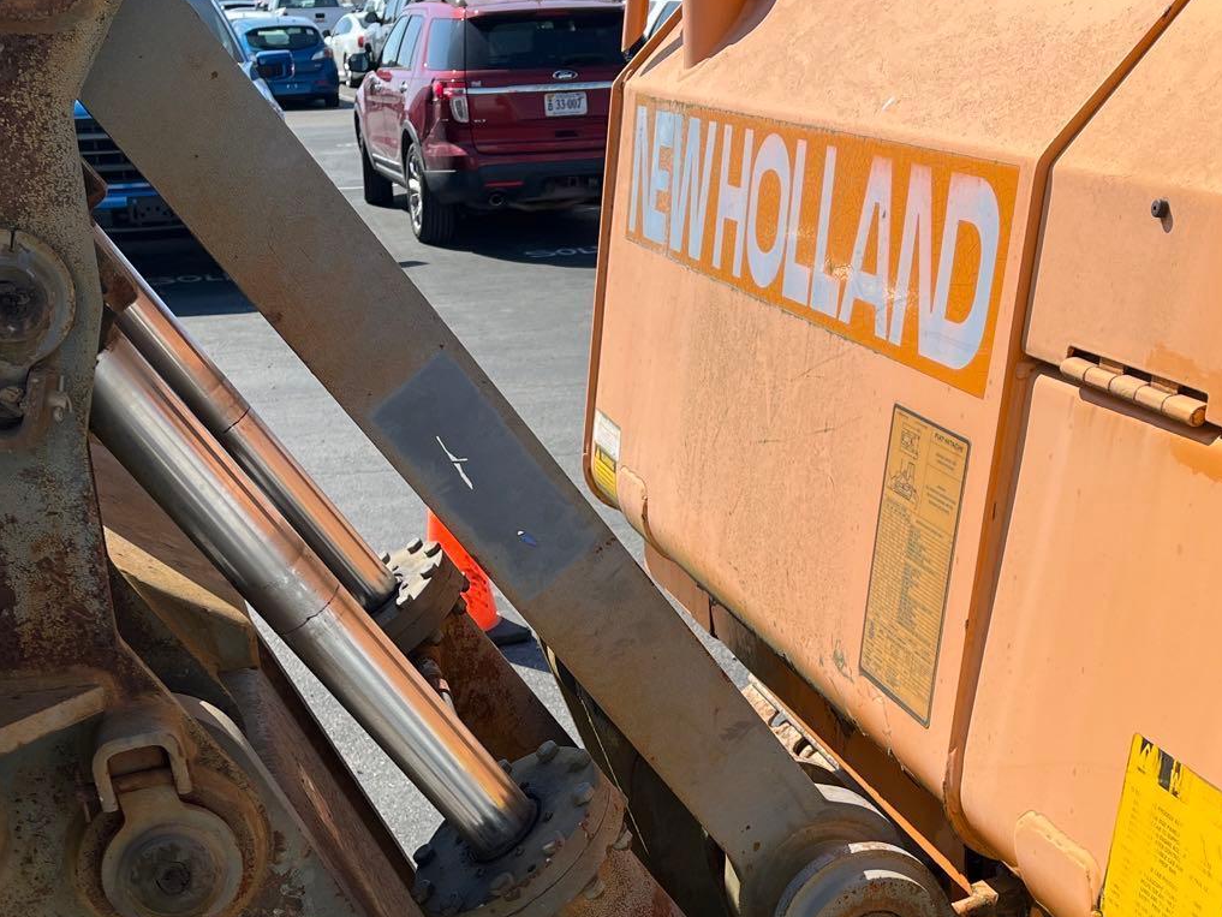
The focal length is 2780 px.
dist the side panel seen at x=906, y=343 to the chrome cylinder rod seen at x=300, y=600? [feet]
1.8
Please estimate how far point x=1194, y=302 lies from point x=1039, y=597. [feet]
0.9
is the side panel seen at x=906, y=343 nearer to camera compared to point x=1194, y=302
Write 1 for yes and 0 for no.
0
